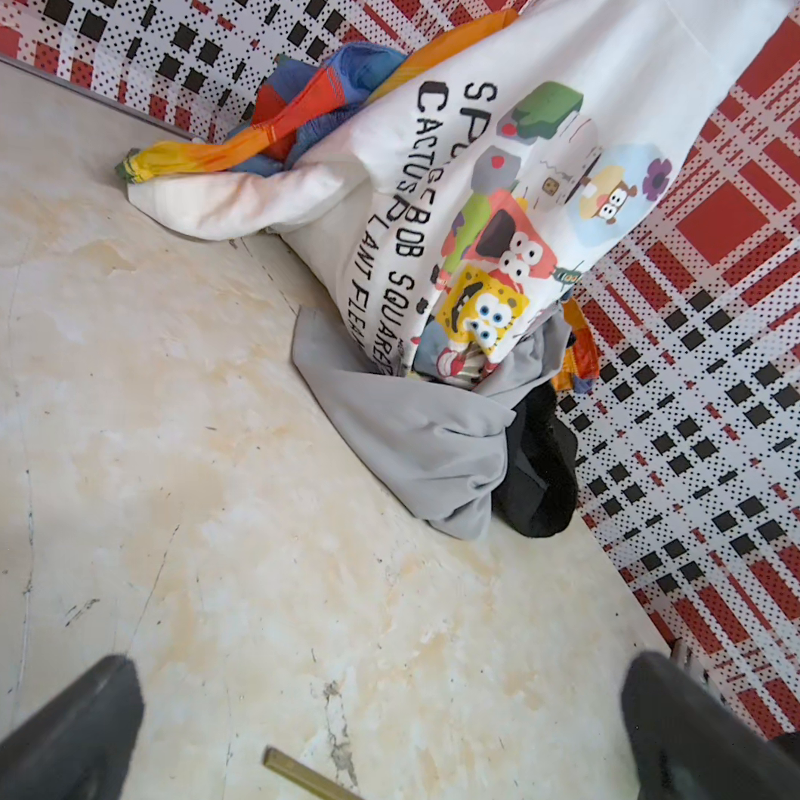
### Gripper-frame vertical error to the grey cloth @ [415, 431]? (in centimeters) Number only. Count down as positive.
+11.6

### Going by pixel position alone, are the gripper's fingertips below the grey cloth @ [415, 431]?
yes

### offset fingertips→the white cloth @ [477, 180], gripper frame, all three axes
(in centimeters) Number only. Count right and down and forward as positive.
(+7.9, -4.9, +35.8)

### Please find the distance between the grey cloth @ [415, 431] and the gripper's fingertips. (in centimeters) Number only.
30.9

